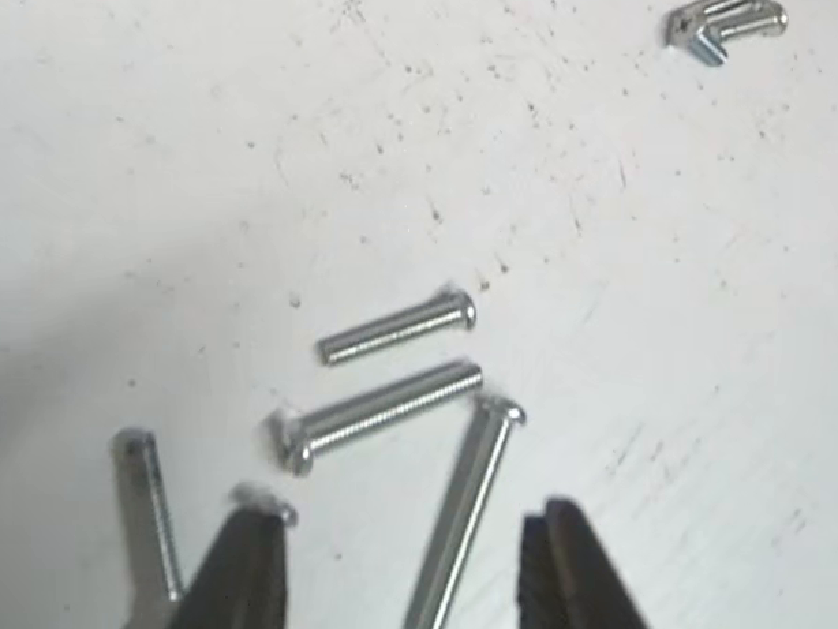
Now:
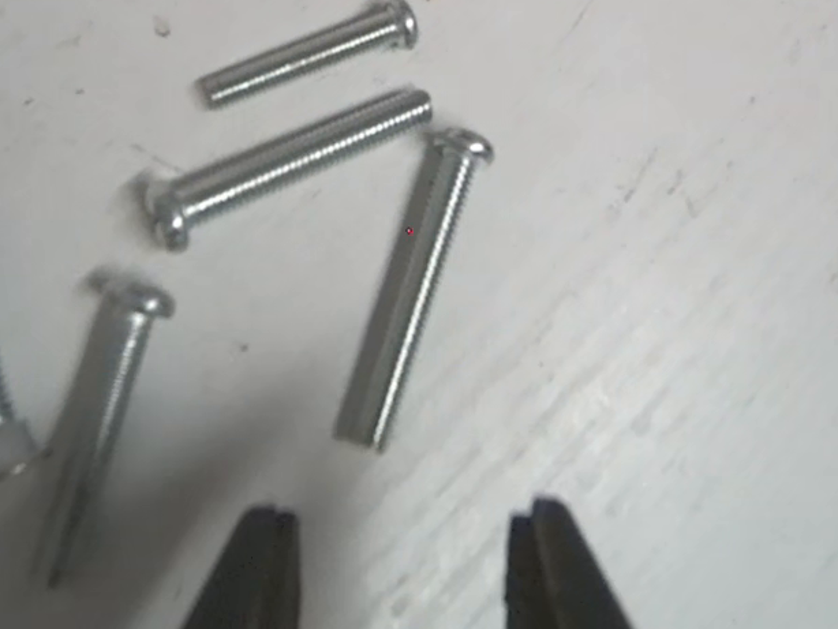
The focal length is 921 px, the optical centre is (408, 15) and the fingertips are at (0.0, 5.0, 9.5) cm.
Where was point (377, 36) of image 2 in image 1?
[446, 319]
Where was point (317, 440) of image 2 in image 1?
out of view
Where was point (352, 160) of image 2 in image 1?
[424, 415]
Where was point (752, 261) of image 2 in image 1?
[713, 522]
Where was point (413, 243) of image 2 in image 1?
[464, 484]
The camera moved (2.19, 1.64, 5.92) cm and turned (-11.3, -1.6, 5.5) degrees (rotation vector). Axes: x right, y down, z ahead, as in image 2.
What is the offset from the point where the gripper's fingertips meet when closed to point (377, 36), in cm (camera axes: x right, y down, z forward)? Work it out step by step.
Same point in image 1: (446, 319)
Lens distortion: small
With the camera's turn undone = (446, 319) rotated by (11.3, 1.6, -5.5) degrees = (489, 122)
Parallax in x = 489 - 377 = 112 px
Pixels from centre = 489 - 408 = 81 px
Depth = (focal length * move right - pixels from centre * move ahead) / parallax = (921 * 2.19 - 81 * 5.92) / 112 = (2016.99 - 479.52) / 112 = 1537.47 / 112 = 13.7 cm
Right of the camera = (x - centre x) * depth / focal length = (377 - 408) * 13.7 / 921 = -0.5 cm
Down from the camera = (y - centre y) * depth / focal length = (36 - 15) * 13.7 / 921 = 0.3 cm
Offset = (right, down, depth) - fingertips = (-0.5, 0.3, 13.7) - (0.0, 5.0, 9.5) = (-0.5, -4.7, 4.2) cm
Between the fingers? no
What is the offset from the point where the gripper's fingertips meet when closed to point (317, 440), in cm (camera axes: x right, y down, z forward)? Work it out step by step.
Same point in image 1: out of view, so can't triangulate
Estimated depth: about 12.5 cm
Right of the camera: about -1.2 cm
Down from the camera: about 5.4 cm
Offset = (right, down, depth) - fingertips = (-1.2, 5.4, 12.5) - (0.0, 5.0, 9.5) = (-1.2, 0.4, 3.0) cm
Between the fingers? no
